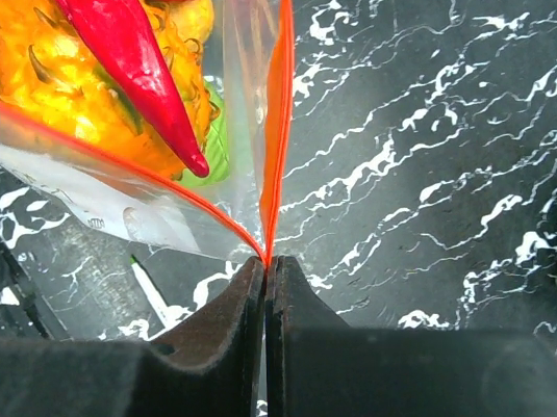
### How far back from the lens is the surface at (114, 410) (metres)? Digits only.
0.034

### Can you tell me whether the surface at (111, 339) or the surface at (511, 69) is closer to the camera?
surface at (111, 339)

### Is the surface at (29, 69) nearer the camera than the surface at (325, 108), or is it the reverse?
surface at (29, 69)

